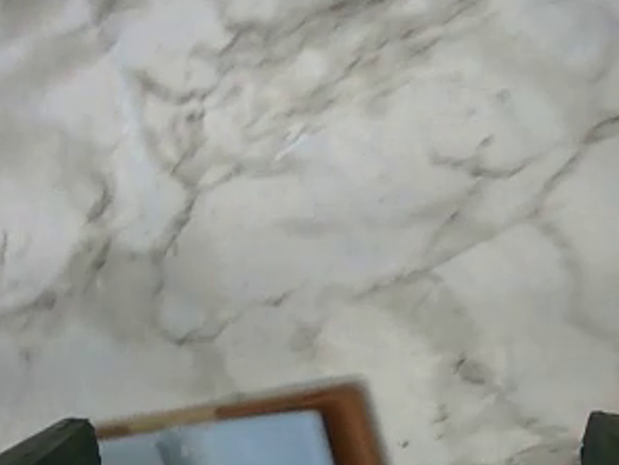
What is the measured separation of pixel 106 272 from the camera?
328mm

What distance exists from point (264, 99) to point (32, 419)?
6.81 inches

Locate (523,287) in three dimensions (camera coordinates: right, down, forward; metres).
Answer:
(0.071, 0.018, 0.272)

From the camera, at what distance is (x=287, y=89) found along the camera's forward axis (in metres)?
0.29

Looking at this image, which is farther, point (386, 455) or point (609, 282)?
point (386, 455)

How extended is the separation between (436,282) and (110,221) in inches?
5.02

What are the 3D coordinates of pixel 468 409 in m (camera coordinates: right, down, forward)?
(0.056, 0.062, 0.285)

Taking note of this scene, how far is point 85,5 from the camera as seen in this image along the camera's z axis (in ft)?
1.02

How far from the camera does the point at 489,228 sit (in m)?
0.27

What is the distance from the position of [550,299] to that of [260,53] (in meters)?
0.13

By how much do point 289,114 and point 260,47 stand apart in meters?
0.02

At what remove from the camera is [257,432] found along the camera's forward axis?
0.30m

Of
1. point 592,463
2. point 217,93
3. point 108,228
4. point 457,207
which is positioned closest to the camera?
point 592,463

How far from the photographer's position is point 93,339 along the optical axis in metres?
0.34

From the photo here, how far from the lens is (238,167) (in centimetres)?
30.1

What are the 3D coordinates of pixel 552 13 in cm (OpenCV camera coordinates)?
(7.4, -6.6, 25.5)

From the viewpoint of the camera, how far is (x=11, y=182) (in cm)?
33.6

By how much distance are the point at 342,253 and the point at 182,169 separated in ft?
0.22

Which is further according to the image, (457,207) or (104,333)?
(104,333)

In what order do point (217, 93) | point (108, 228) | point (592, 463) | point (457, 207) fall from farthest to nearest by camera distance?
point (108, 228) > point (217, 93) > point (457, 207) > point (592, 463)

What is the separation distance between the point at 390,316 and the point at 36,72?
160mm

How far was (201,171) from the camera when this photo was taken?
306 mm

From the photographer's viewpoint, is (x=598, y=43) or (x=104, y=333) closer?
(x=598, y=43)
